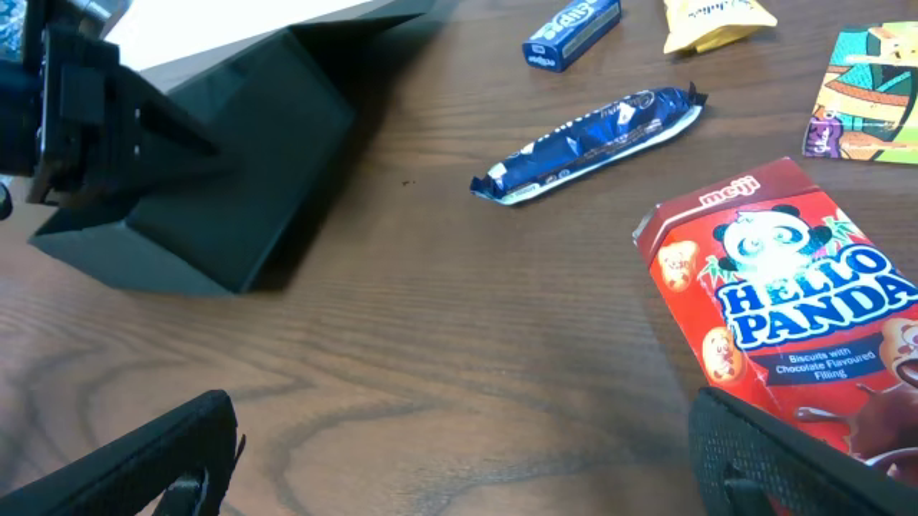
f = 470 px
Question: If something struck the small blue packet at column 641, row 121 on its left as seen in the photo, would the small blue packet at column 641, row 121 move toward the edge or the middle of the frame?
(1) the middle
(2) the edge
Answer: (2)

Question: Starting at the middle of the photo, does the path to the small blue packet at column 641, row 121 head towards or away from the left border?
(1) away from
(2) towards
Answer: (1)

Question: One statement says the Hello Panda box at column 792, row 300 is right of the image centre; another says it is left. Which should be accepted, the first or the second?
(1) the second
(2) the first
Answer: (2)

